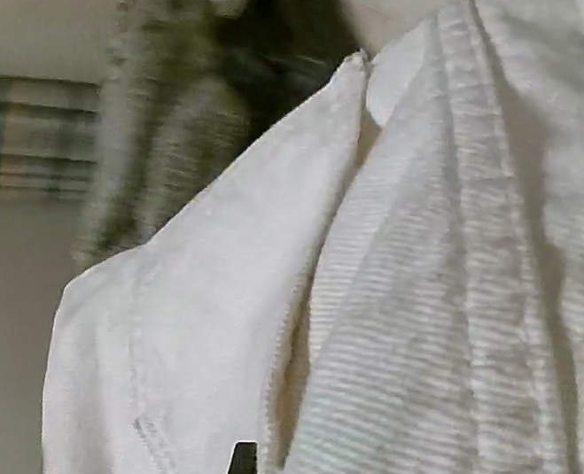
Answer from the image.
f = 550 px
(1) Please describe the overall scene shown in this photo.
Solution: The photo is a close view of pale, off-white fabric with visible stitched seams and a ribbed or twill-like texture, folded and overlapping. Behind it are a blurry greenish-grey textured item and, at the left, a striped or plaid area. A small black tip is visible at the bottom edge.
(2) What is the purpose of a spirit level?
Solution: A spirit level is used to check whether a surface is horizontal or vertical.
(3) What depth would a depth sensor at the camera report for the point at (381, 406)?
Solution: Looks like 3 in.
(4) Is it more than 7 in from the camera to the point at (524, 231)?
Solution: no
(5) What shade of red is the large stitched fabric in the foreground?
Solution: It is off-white, not red.
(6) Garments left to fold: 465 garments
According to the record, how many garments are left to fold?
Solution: 465 garments
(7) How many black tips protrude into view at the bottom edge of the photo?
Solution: One
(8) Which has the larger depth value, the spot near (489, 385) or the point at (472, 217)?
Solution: The point at (472, 217), I'd say.
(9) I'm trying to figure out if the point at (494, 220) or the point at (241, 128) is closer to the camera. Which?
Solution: I'd say the point at (494, 220).
